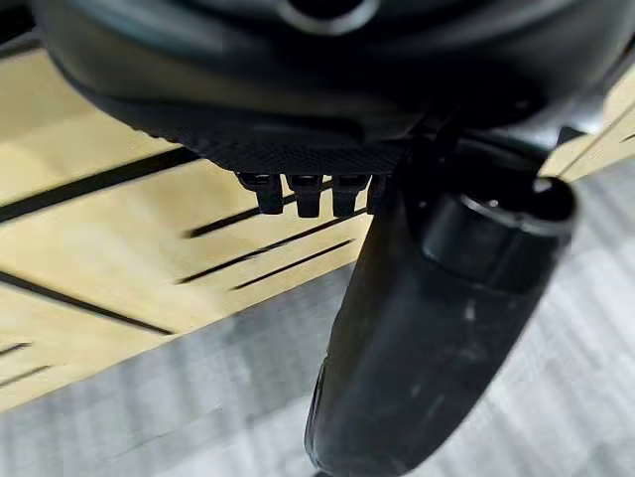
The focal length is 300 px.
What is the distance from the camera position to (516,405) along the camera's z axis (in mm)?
543

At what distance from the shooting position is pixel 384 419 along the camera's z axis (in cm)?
6.4

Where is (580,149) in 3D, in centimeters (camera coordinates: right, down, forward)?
(43.4, -17.5, 52.5)

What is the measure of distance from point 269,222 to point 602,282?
2.427ft

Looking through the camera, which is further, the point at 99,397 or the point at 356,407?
the point at 99,397

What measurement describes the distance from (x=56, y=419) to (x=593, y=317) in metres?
1.032

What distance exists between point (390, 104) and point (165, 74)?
0.035 meters

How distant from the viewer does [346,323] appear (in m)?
0.066

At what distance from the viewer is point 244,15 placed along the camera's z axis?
1.58 inches

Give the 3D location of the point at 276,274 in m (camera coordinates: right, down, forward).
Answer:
(-0.083, 0.037, 0.442)

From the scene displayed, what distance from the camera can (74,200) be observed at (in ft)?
0.554

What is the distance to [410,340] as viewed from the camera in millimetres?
52

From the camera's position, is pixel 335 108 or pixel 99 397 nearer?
pixel 335 108

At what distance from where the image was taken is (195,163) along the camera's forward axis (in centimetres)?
18.4

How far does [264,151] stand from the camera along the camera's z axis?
0.074 metres

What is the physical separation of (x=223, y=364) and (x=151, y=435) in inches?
6.21

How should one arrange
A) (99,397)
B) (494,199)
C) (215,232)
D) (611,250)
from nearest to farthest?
(494,199), (215,232), (99,397), (611,250)

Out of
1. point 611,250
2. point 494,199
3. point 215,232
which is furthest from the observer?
point 611,250

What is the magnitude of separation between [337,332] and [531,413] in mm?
648

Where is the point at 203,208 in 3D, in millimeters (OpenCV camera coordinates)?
(-97, -31, 226)

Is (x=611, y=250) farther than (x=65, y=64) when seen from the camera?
Yes

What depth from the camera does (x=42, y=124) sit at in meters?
0.124

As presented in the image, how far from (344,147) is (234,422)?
583 millimetres
